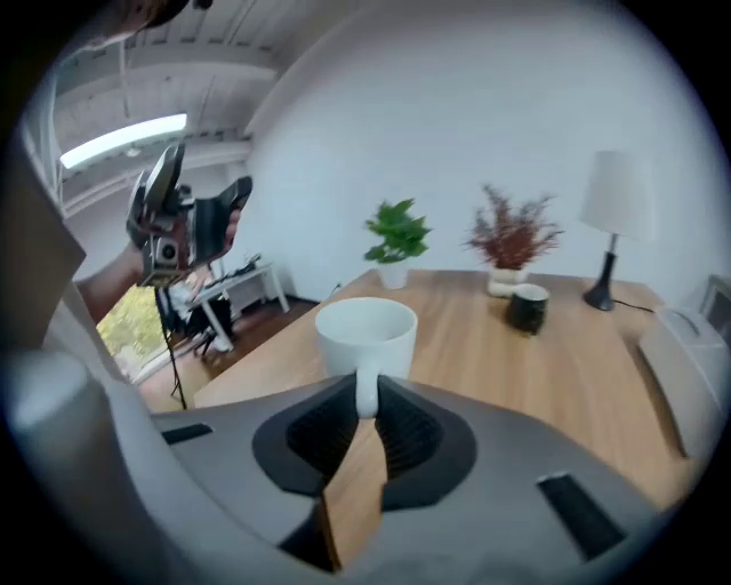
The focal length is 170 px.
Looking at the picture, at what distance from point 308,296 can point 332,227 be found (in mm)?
1157

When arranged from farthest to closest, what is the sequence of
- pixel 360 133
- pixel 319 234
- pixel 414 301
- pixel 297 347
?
pixel 319 234 > pixel 360 133 > pixel 414 301 > pixel 297 347

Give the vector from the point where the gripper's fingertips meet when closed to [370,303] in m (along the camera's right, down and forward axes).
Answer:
(0.010, -0.043, 0.031)

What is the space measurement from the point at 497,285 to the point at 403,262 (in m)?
0.282

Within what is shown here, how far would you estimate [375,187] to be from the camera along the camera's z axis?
1.204 metres

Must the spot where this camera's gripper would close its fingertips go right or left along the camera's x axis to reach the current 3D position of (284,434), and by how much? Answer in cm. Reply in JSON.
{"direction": "left", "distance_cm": 2.1}

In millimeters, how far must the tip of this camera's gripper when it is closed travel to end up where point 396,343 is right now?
33

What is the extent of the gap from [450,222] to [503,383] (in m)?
1.061

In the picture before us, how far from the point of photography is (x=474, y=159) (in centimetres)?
75.3

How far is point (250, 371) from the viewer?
0.336m

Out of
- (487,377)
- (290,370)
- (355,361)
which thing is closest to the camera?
(355,361)

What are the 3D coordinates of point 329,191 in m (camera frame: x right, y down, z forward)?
(-0.343, -0.924, 1.443)

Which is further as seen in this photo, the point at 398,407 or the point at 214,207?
the point at 214,207

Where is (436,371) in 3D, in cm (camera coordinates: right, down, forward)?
(12.0, 13.8, 26.6)

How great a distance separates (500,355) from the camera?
0.248 meters

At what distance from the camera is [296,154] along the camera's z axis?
1453mm

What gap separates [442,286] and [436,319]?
0.598 ft

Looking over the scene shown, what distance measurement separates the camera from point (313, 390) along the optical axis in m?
0.082

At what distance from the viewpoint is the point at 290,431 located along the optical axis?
5.0 centimetres

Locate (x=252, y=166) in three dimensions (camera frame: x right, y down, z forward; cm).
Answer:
(-168.8, -185.9, 194.3)

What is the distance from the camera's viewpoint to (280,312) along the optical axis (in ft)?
8.470

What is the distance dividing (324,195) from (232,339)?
93.04 inches

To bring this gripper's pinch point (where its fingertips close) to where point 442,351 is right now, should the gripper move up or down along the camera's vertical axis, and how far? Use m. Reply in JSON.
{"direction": "down", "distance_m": 0.062}

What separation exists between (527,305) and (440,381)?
218 millimetres

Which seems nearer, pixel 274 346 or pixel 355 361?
pixel 355 361

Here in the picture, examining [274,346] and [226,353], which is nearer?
[274,346]

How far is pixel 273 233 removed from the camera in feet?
7.379
